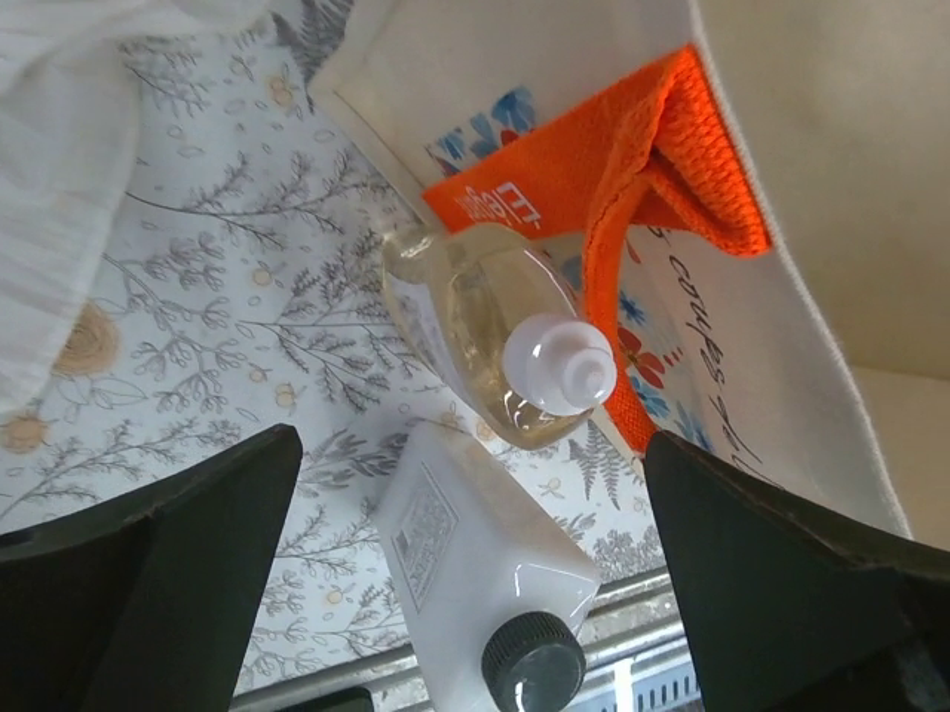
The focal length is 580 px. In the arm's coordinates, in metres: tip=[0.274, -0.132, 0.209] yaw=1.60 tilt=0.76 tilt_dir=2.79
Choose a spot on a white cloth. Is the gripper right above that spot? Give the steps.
White cloth: pixel (67, 89)
Going straight down, the gripper lands at: (355, 337)
Error right in the picture: about -0.125 m
Error up in the picture: about 0.118 m
Picture right, in the arm's axes = (cos(yaw), sin(yaw)) = (cos(1.60), sin(1.60)) = (-0.029, 1.000)
Picture up, in the arm's axes = (-sin(yaw), cos(yaw)) = (-1.000, -0.029)
Move = error right * picture right + error up * picture up = -0.125 * (-0.029, 1.000) + 0.118 * (-1.000, -0.029) = (-0.114, -0.128) m
Goal = tip + move = (0.274, -0.132) + (-0.114, -0.128) = (0.160, -0.260) m
Distance to move = sqrt((-0.114)^2 + (-0.128)^2) = 0.171 m
Lined up (within 0.02 m)? 0.171 >= 0.02, so no
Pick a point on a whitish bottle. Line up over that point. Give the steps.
Whitish bottle: pixel (496, 586)
Going straight down, the gripper lands at: (355, 337)
Error right in the picture: about 0.024 m
Error up in the picture: about -0.069 m
Picture right, in the arm's axes = (cos(yaw), sin(yaw)) = (cos(1.60), sin(1.60)) = (-0.029, 1.000)
Picture up, in the arm's axes = (-sin(yaw), cos(yaw)) = (-1.000, -0.029)
Move = error right * picture right + error up * picture up = 0.024 * (-0.029, 1.000) + (-0.069) * (-1.000, -0.029) = (0.068, 0.026) m
Goal = tip + move = (0.274, -0.132) + (0.068, 0.026) = (0.342, -0.106) m
Distance to move = sqrt(0.068^2 + 0.026^2) = 0.073 m
Lined up before moving (within 0.02 m)? 0.073 >= 0.02, so no
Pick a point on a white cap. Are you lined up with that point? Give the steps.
White cap: pixel (558, 367)
Going straight down, the gripper lands at: (355, 337)
Error right in the picture: about 0.029 m
Error up in the picture: about 0.015 m, after correcting for the viewing angle (in raw pixels, the point is below the landing spot)
Picture right, in the arm's axes = (cos(yaw), sin(yaw)) = (cos(1.60), sin(1.60)) = (-0.029, 1.000)
Picture up, in the arm's axes = (-sin(yaw), cos(yaw)) = (-1.000, -0.029)
Move = error right * picture right + error up * picture up = 0.029 * (-0.029, 1.000) + 0.015 * (-1.000, -0.029) = (-0.016, 0.029) m
Goal = tip + move = (0.274, -0.132) + (-0.016, 0.029) = (0.258, -0.103) m
Distance to move = sqrt((-0.016)^2 + 0.029^2) = 0.033 m
Lined up (within 0.02 m)? 0.033 >= 0.02, so no
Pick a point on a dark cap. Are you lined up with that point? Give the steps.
Dark cap: pixel (532, 659)
Going straight down, the gripper lands at: (355, 337)
Error right in the picture: about 0.030 m
Error up in the picture: about -0.088 m
Picture right, in the arm's axes = (cos(yaw), sin(yaw)) = (cos(1.60), sin(1.60)) = (-0.029, 1.000)
Picture up, in the arm's axes = (-sin(yaw), cos(yaw)) = (-1.000, -0.029)
Move = error right * picture right + error up * picture up = 0.030 * (-0.029, 1.000) + (-0.088) * (-1.000, -0.029) = (0.087, 0.033) m
Goal = tip + move = (0.274, -0.132) + (0.087, 0.033) = (0.361, -0.099) m
Distance to move = sqrt(0.087^2 + 0.033^2) = 0.093 m
Lined up (within 0.02 m)? 0.093 >= 0.02, so no
